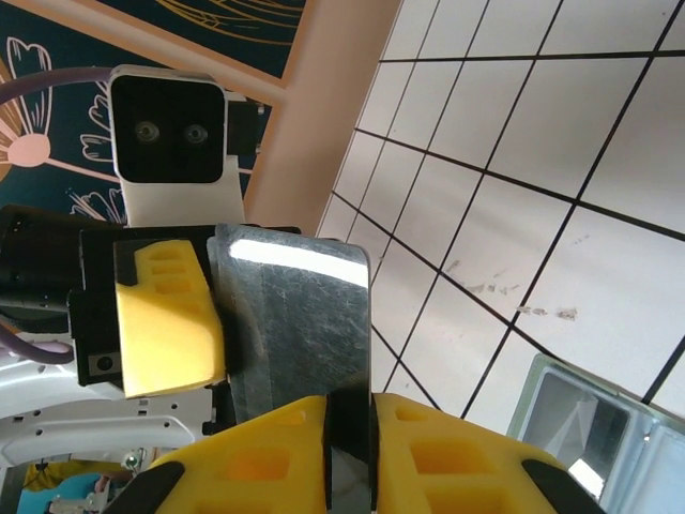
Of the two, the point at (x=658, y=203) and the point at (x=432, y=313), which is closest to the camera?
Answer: point at (x=658, y=203)
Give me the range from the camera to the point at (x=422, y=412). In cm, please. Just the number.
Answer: 7.9
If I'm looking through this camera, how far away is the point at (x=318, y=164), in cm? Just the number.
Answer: 70.5
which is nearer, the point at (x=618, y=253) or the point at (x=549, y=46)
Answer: point at (x=618, y=253)
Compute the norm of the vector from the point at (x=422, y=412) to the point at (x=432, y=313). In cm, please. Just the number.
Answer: 32.9
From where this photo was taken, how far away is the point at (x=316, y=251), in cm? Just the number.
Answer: 8.8
